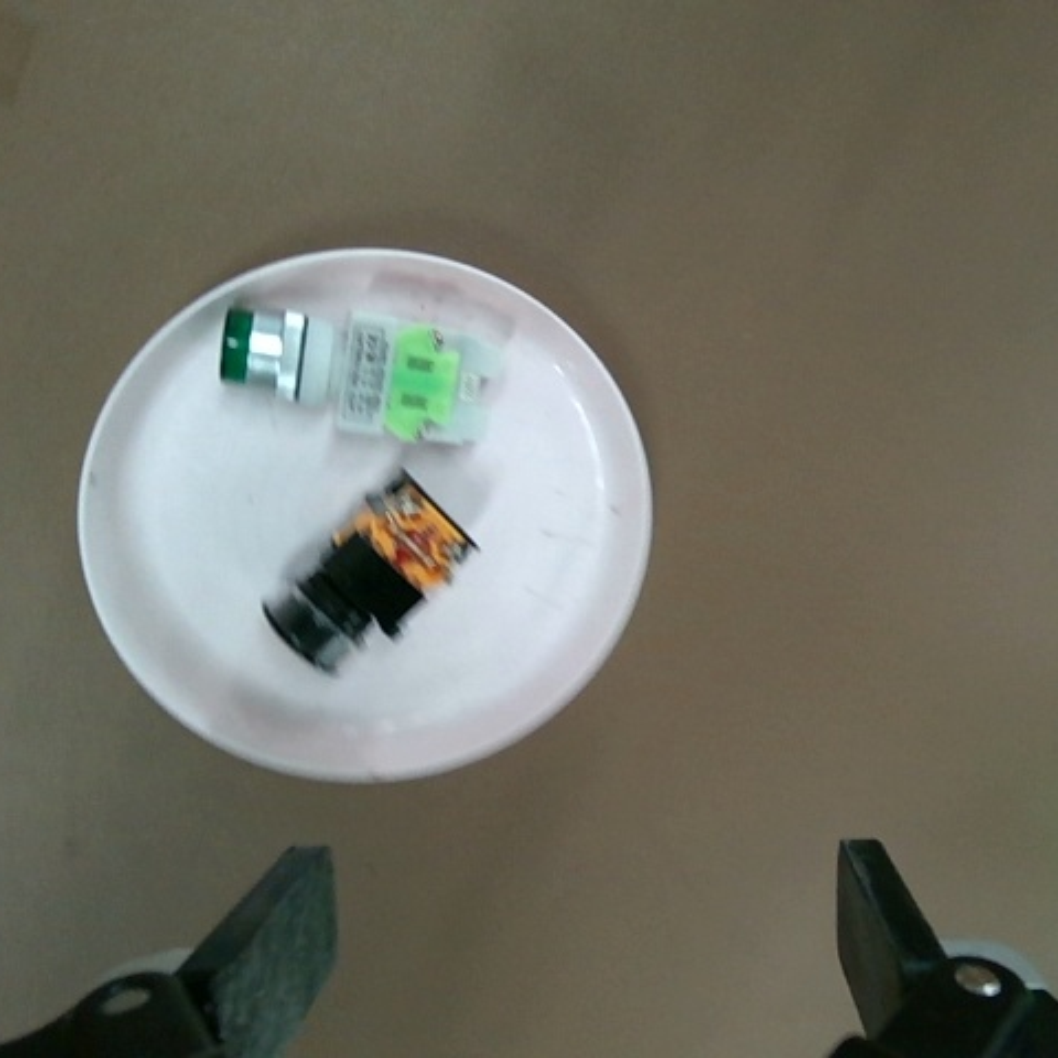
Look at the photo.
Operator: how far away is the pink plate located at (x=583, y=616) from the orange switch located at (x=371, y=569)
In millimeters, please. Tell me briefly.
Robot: The orange switch located at (x=371, y=569) and the pink plate located at (x=583, y=616) are 88 mm apart.
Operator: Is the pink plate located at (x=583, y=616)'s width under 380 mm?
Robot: Yes.
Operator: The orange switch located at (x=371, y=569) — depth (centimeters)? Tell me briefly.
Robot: The depth of the orange switch located at (x=371, y=569) is 27.9 cm.
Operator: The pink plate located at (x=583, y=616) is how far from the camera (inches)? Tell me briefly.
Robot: The pink plate located at (x=583, y=616) has a depth from the camera of 13.2 in.
